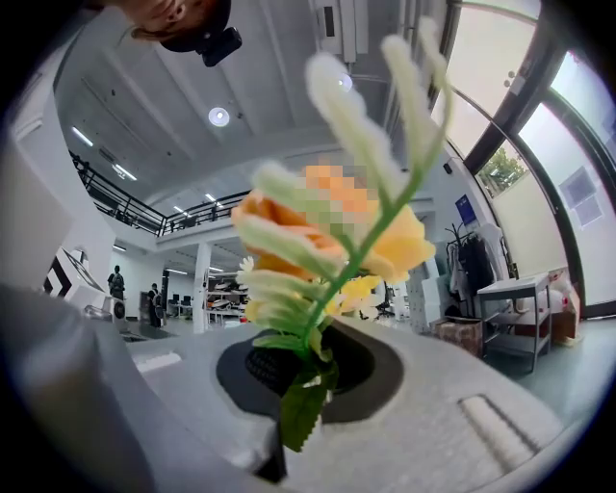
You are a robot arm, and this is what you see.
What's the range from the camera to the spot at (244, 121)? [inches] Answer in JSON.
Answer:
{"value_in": 215.9}
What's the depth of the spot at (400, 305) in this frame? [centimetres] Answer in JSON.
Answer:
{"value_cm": 604.9}
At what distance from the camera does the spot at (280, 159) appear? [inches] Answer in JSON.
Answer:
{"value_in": 235.1}
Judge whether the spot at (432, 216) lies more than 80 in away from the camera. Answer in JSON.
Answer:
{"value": true}
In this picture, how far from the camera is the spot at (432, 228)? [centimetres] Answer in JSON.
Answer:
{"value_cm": 392.6}
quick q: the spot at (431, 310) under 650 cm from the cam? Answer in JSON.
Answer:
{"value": true}
